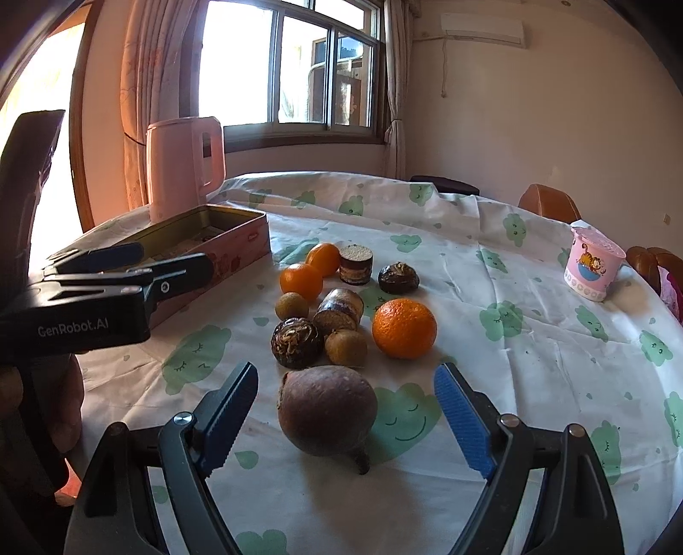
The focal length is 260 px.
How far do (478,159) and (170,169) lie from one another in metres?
2.411

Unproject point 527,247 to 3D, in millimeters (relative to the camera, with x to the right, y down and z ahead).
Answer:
(299, -77, 348)

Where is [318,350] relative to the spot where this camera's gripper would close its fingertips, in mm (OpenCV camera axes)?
(-19, 1, 42)

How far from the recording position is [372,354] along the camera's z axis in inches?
7.18

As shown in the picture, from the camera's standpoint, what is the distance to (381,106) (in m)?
1.891

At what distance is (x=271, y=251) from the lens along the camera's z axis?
315 mm

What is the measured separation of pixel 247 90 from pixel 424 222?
4.695 feet

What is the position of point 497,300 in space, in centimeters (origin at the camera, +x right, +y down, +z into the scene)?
(15.7, 0.6, 23.7)

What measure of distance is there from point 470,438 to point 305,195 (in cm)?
47.1

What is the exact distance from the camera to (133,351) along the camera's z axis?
16.4cm

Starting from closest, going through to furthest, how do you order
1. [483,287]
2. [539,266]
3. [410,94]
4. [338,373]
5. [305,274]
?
[338,373], [305,274], [483,287], [539,266], [410,94]

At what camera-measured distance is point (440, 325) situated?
8.18 inches

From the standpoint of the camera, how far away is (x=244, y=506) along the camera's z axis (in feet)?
0.293

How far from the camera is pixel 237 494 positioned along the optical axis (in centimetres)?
9.4

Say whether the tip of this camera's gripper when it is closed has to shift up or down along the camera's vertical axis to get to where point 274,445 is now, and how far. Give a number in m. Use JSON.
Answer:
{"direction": "down", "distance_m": 0.045}

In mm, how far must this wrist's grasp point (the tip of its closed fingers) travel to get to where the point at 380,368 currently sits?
51

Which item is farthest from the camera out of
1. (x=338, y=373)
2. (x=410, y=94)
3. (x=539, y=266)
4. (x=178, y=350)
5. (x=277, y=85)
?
(x=410, y=94)

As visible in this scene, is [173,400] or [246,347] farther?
[246,347]

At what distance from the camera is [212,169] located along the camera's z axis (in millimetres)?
430

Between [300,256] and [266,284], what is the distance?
0.219ft

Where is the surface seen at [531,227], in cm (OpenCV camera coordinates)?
(31.8, -11.4, 35.3)

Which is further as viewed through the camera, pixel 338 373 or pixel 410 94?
pixel 410 94

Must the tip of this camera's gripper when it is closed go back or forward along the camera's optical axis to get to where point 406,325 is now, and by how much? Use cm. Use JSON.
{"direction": "forward", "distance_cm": 3.4}

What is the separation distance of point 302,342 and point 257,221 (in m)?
0.178

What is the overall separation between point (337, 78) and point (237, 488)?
7.290ft

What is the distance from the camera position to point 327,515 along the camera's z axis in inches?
3.55

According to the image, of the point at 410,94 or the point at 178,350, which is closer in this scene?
the point at 178,350
